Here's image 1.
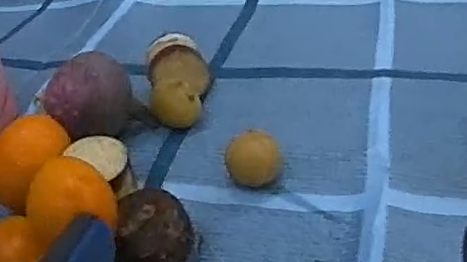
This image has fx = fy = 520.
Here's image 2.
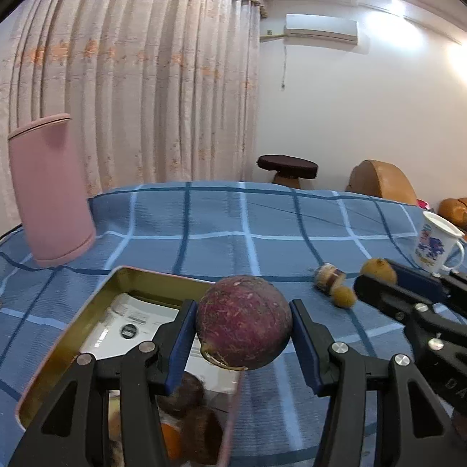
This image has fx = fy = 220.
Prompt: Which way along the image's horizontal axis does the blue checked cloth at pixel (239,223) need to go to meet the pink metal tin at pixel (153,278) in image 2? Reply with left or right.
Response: left

